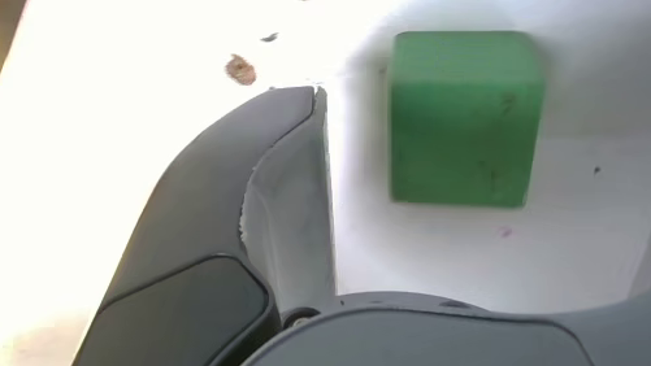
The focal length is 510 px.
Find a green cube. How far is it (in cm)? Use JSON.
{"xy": [467, 118], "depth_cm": 13.3}
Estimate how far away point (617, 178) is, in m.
0.178
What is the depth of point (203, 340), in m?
0.064
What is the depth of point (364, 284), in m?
0.228
